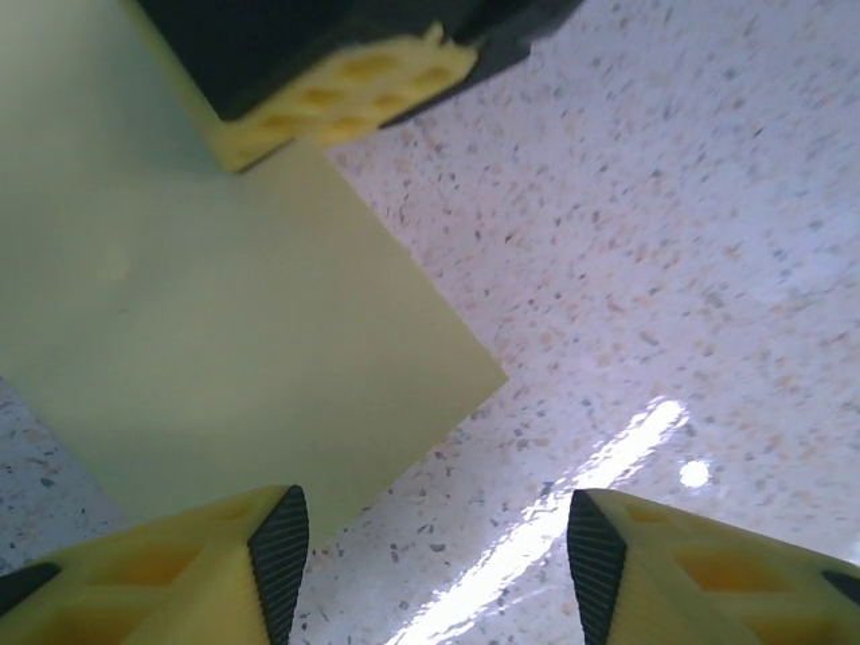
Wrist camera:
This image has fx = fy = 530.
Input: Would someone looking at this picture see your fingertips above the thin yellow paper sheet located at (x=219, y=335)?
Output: no
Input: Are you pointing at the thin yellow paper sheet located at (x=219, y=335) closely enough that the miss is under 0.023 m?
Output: no
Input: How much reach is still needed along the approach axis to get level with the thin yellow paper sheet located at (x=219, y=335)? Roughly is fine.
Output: 0.05 m
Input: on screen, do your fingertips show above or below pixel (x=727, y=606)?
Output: above
